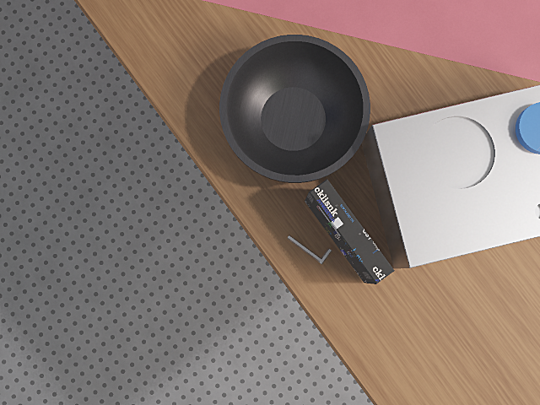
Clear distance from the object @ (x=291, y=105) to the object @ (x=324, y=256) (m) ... 0.042
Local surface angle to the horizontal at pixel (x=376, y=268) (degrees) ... 0
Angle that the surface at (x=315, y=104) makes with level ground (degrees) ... 0
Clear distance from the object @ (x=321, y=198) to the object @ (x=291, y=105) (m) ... 0.004
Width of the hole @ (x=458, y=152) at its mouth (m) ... 0.049
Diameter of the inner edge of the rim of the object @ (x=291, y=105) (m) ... 0.095
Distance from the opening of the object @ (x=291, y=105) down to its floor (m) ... 0.035
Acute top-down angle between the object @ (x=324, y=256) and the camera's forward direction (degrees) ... 53
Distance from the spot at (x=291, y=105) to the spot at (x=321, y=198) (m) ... 0.097
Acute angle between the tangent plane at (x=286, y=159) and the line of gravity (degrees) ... 54
